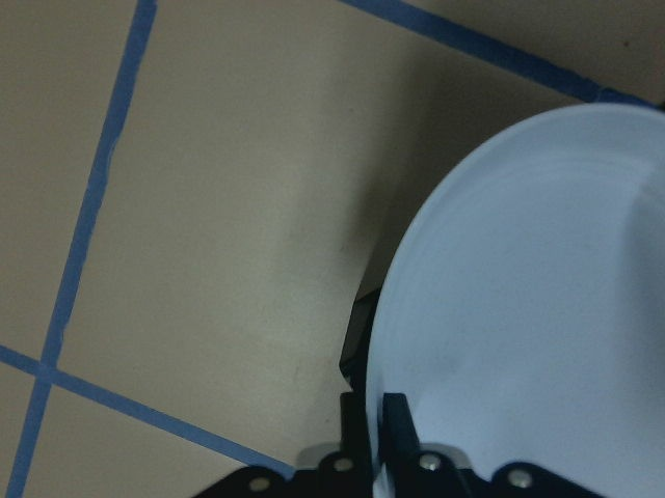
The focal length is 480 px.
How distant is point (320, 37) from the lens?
0.711 feet

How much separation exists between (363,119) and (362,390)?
123 mm

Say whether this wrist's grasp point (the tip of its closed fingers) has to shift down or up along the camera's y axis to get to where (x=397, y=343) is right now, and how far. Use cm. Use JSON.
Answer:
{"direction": "up", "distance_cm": 2.3}

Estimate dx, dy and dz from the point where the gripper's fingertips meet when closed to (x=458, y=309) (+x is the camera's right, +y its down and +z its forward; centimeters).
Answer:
(3.6, -3.4, 3.0)

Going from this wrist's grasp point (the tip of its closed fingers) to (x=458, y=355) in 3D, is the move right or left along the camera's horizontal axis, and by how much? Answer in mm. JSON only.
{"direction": "right", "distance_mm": 37}

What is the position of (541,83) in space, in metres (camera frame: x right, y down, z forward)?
(0.091, -0.074, 0.212)

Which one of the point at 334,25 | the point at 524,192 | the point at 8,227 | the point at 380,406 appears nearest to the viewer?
the point at 380,406

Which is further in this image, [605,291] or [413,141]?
[413,141]

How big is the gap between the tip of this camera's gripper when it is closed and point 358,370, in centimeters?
3.1

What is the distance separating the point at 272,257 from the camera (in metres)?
0.238

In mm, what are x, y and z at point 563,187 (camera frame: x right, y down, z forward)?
(88, -25, 185)

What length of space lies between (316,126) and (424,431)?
0.461 ft

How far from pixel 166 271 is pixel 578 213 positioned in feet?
0.627

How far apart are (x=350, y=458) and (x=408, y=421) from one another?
0.029m

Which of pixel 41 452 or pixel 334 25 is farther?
pixel 41 452

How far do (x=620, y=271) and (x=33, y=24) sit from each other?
0.287m

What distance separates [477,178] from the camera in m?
0.175

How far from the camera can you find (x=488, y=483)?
108 mm

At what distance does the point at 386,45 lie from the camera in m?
0.215

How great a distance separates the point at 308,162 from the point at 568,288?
127 millimetres

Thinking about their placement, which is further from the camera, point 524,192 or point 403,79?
point 403,79

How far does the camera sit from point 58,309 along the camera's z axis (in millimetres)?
255

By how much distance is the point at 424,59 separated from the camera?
21.4 centimetres

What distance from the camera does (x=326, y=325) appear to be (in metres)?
0.243

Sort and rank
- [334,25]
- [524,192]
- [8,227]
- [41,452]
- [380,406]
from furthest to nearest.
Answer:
[41,452]
[8,227]
[334,25]
[524,192]
[380,406]

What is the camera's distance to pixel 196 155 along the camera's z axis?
0.232 metres

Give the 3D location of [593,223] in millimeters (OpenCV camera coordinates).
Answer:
(103, -11, 192)
